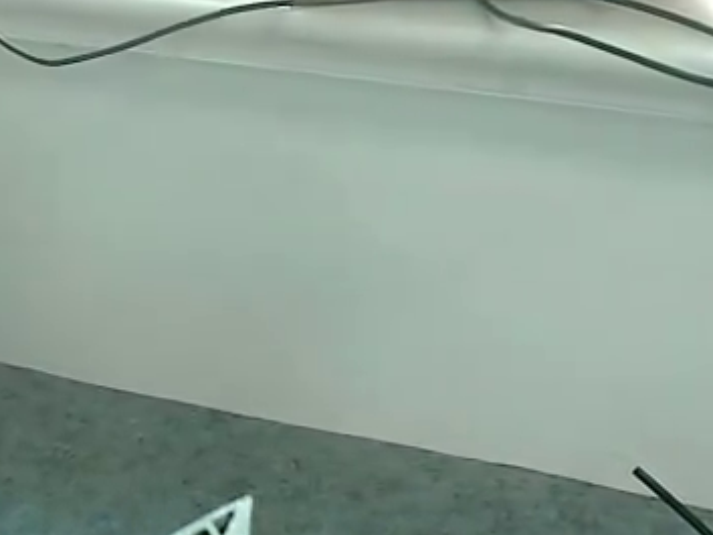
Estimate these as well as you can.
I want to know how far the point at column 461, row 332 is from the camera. 48.2 cm
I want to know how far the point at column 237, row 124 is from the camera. 44.1 cm
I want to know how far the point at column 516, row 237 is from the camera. 43.6 cm
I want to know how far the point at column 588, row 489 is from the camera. 52.1 cm
